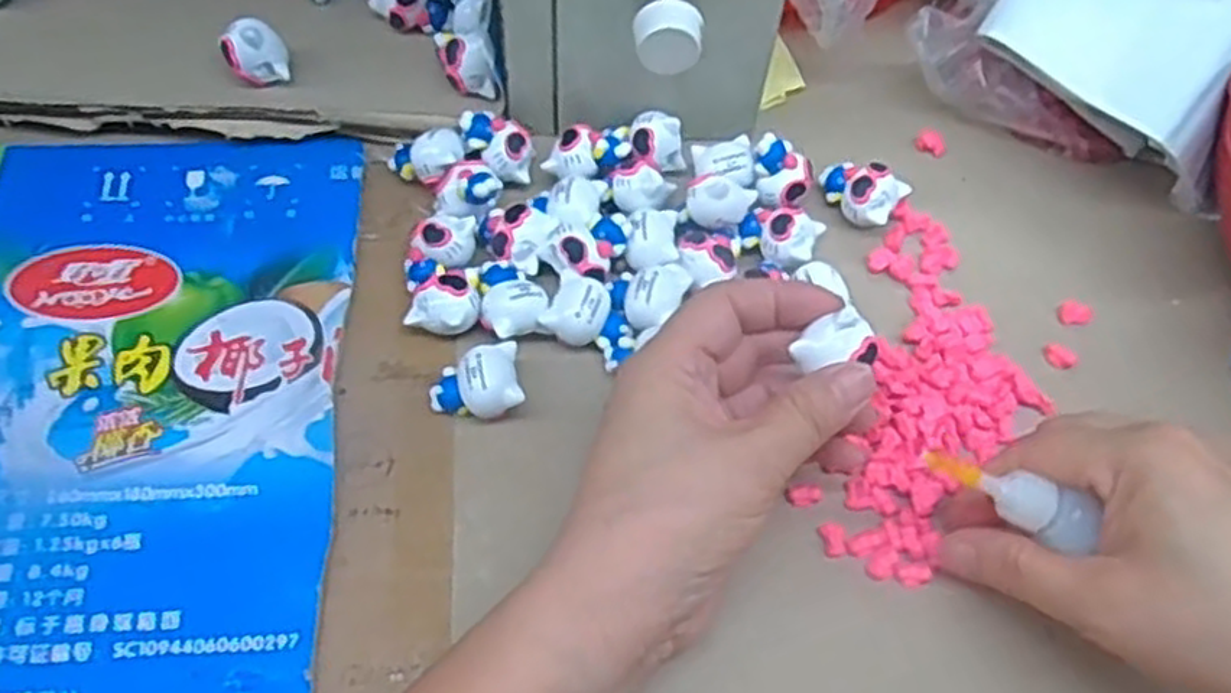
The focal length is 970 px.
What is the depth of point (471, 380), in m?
0.338
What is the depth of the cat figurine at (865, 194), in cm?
40.3
